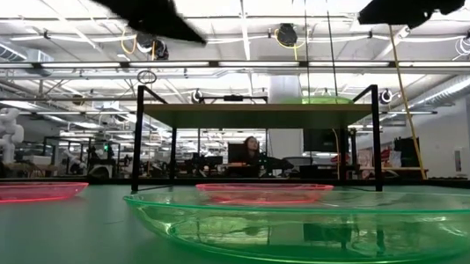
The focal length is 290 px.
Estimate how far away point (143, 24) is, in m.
0.328
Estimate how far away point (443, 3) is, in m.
0.271
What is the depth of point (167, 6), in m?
0.338
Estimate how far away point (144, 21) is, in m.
0.329
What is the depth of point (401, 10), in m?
0.284
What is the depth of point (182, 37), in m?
0.357
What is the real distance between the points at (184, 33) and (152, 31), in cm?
3.7
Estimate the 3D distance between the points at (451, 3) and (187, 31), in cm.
30.0
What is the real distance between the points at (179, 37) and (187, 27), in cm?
1.5
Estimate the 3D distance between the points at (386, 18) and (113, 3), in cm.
28.6
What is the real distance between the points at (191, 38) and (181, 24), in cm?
1.9
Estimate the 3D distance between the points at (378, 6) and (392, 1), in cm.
1.3
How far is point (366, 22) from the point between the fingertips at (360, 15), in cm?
1.4
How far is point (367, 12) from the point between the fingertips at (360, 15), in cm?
1.6
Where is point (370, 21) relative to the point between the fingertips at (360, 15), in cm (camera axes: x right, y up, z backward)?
1.4, -0.3, -0.9
